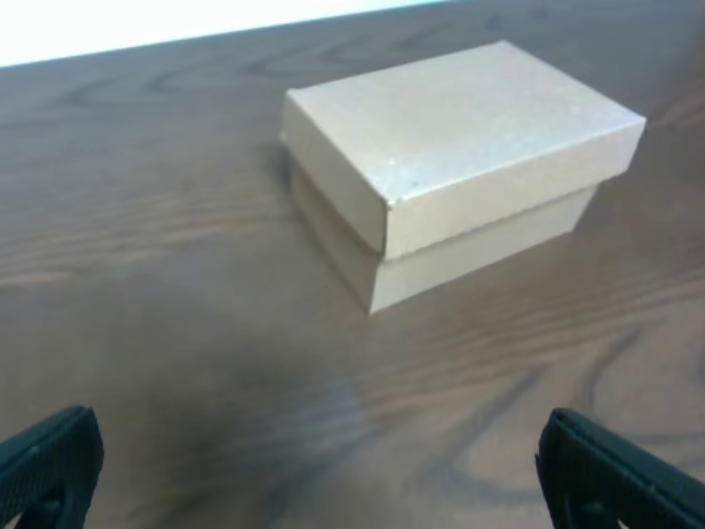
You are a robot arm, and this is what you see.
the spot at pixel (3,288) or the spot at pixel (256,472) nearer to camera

The spot at pixel (256,472) is closer.

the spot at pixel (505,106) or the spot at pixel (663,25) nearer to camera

The spot at pixel (505,106) is closer.

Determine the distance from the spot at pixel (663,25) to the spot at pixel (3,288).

About 82.4cm.

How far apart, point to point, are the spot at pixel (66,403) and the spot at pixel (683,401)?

I'd say 37.9cm.

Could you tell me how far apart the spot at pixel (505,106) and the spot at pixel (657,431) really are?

About 22.0cm, straight-line.

